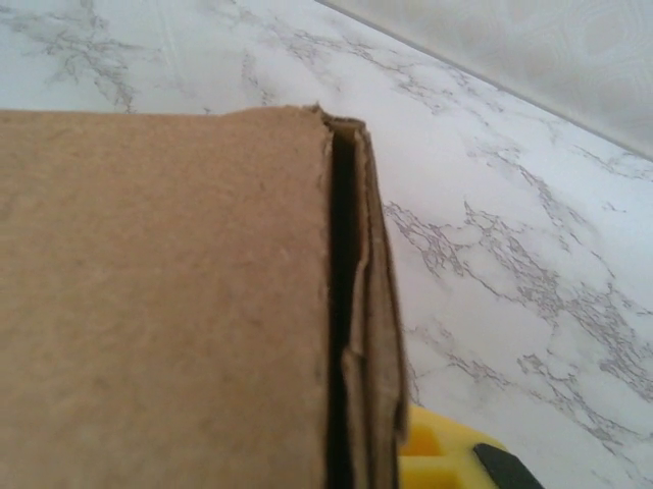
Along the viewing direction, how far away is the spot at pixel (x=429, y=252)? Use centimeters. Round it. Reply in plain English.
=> Along the camera's viewing axis, the spot at pixel (x=429, y=252) is 24 cm out.
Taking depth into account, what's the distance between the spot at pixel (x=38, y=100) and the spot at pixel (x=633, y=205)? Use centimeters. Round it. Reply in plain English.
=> The real-world distance between the spot at pixel (x=38, y=100) and the spot at pixel (x=633, y=205) is approximately 43 cm.
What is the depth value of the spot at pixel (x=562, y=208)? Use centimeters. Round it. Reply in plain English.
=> Relative to the camera, the spot at pixel (x=562, y=208) sits at a depth of 26 cm.
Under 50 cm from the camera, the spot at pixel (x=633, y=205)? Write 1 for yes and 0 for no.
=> 1
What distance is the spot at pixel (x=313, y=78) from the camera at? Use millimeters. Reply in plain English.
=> Looking through the camera, the spot at pixel (x=313, y=78) is about 327 mm away.
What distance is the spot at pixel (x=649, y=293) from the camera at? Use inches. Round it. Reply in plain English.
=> From the lens, the spot at pixel (x=649, y=293) is about 9 in away.
